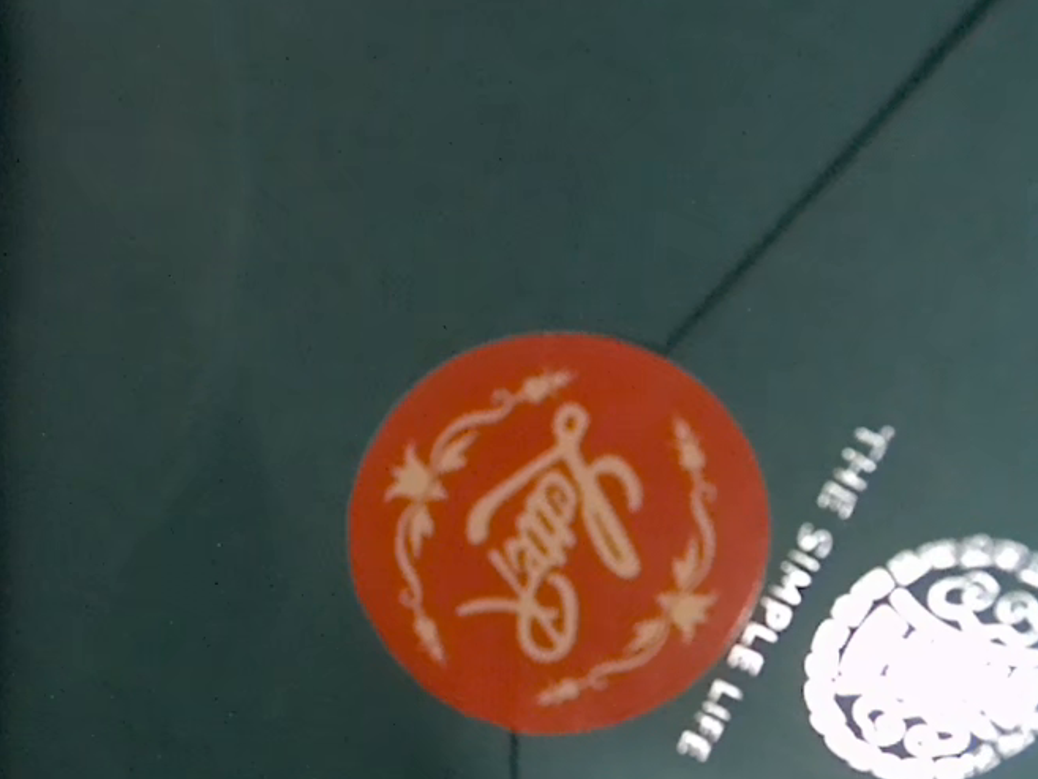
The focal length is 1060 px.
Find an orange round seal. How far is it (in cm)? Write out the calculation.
Position in the image: (553, 503)
Edge pixels: (401, 663), (714, 397)
Size in the image = sqrt((714 - 401)**2 + (663 - 397)**2) = 411 px
Physical size ~ 3.0 cm
Distance from the camera = focal length * physical size / size in the image = 1060 * 3.0 / 411 = 7.7 cm
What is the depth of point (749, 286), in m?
0.076
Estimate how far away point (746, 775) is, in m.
0.088
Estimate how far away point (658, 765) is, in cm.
8.7
